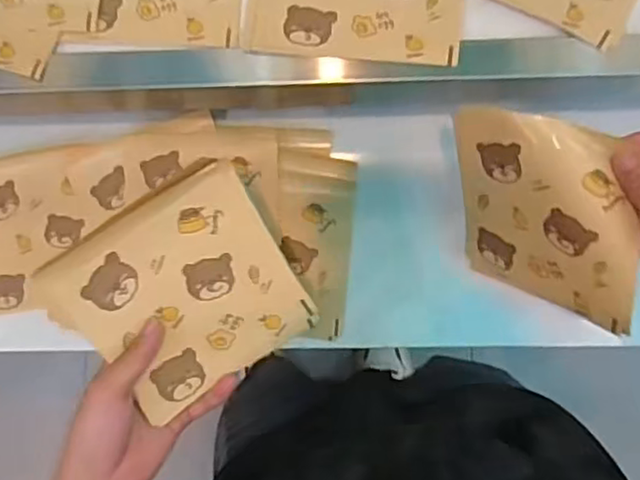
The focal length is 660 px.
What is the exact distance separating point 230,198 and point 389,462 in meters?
0.206

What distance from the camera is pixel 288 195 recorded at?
0.591m

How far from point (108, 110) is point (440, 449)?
0.419m

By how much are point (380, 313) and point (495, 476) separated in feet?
0.845

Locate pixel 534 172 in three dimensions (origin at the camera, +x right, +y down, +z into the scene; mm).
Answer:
(144, -45, 449)

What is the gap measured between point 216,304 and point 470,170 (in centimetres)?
21.3

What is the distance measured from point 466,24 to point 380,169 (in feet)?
0.506

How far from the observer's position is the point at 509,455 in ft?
1.183

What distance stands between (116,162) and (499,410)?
391 millimetres

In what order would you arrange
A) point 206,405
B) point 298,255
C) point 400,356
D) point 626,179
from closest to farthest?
point 626,179 → point 206,405 → point 298,255 → point 400,356

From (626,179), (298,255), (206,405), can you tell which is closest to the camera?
(626,179)

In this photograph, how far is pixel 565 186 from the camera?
0.441m

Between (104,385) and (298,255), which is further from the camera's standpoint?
(298,255)

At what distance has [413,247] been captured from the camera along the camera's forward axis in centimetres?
59.5

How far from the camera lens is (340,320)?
0.582 metres

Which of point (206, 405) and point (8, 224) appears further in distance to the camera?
point (8, 224)

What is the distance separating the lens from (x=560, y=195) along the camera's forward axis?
1.458ft

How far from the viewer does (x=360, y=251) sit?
0.591m

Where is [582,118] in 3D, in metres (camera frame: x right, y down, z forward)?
(0.234, -0.108, 0.598)

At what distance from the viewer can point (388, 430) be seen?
0.407 metres

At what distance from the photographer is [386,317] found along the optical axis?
1.931 feet

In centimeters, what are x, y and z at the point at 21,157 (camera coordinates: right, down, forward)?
(-27.7, -7.7, 60.6)

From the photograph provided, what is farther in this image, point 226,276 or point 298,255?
point 298,255
